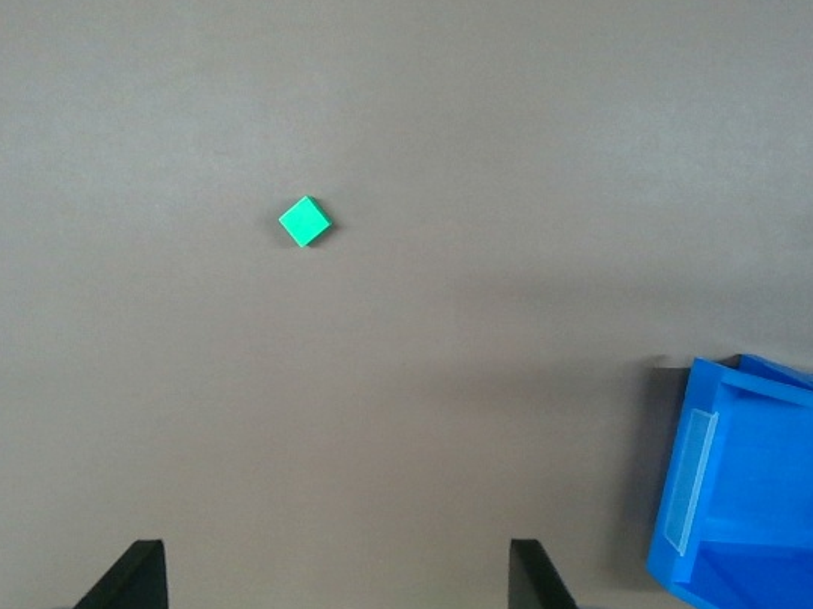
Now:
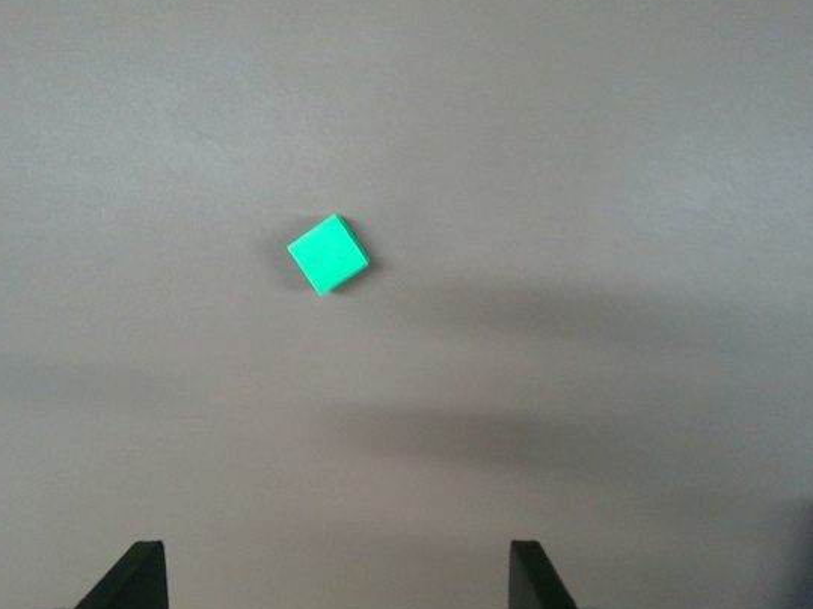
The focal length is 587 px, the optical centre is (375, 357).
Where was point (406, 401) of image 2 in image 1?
[369, 318]
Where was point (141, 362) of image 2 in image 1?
[196, 309]
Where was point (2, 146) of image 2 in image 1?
[97, 178]
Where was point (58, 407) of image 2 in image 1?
[145, 344]
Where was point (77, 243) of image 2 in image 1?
[150, 235]
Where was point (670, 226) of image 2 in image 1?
[523, 189]
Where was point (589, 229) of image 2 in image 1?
[472, 196]
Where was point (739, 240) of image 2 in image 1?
[568, 194]
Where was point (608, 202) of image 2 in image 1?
[483, 178]
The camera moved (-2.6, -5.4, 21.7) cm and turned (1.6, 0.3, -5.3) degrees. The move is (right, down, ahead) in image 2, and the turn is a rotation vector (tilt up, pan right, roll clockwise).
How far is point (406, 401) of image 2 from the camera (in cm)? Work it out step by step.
Same point in image 1: (369, 318)
Lens distortion: small
Corrected for the turn = (369, 318) rotated by (-1.6, -0.3, 5.3) degrees = (369, 334)
Parallax in y = 334 − 401 = -67 px
Pixels from centre = 334 − 357 = -23 px
Depth = (focal length × move down − pixels from centre × move ahead) ÷ parallax = (587 × (-5.4) − (-23) × 21.7) ÷ (-67) = (-3169.8 − (-499.1)) ÷ (-67) = -2670.7 ÷ (-67) = 39.9 cm
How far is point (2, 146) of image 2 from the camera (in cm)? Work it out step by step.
Same point in image 1: (97, 178)
Lens distortion: small
Corrected for the turn = (97, 178) rotated by (-1.6, -0.3, 5.3) degrees = (113, 171)
Parallax in x = 113 − 2 = 111 px
Pixels from centre = 113 − 375 = -262 px
Depth = (focal length × move right − pixels from centre × move ahead) ÷ parallax = (587 × (-2.6) − (-262) × 21.7) ÷ 111 = (-1526.2 − (-5685.4)) ÷ 111 = 4159.2 ÷ 111 = 37.5 cm
